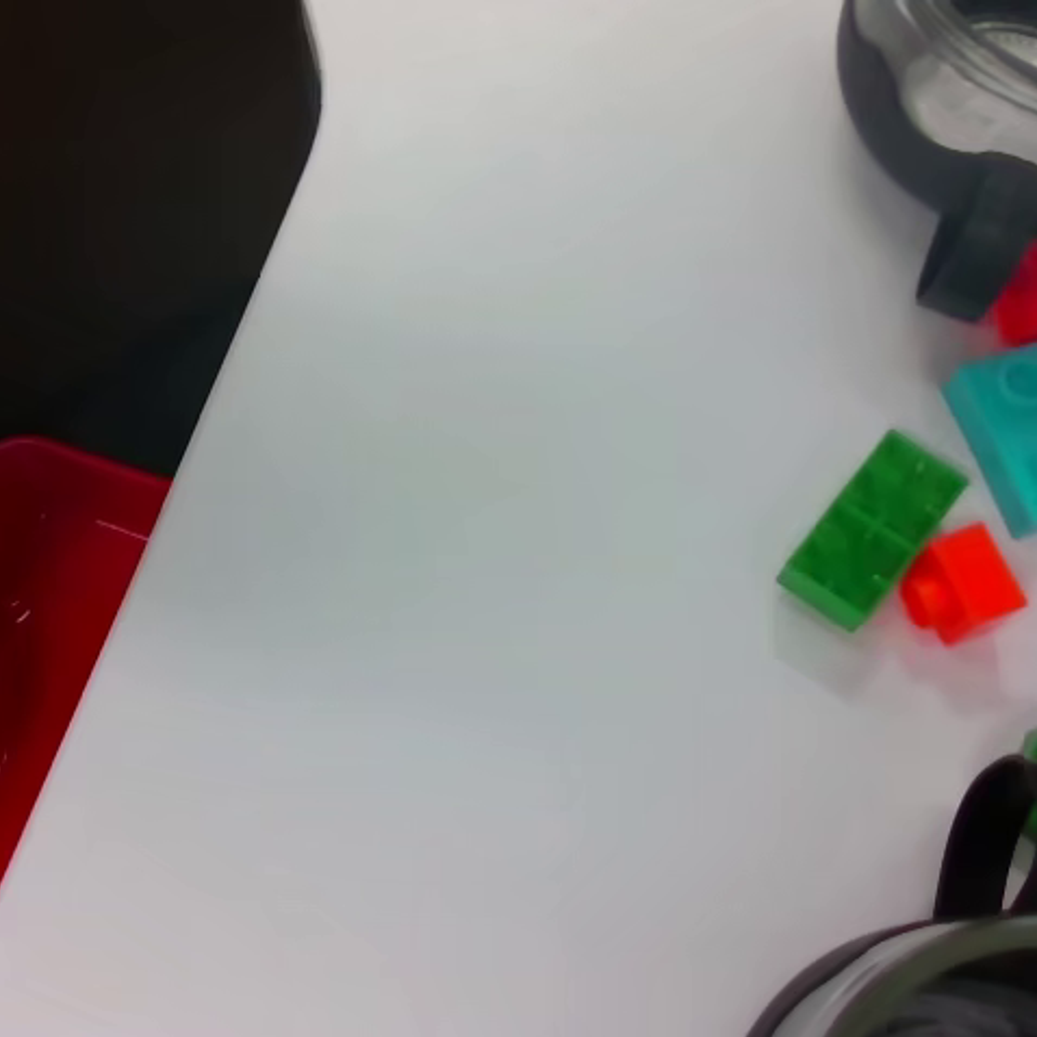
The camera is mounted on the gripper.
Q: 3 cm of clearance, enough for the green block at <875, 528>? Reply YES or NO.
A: YES
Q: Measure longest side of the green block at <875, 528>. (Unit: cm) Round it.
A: approx. 3 cm
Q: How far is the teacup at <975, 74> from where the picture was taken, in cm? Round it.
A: approx. 21 cm
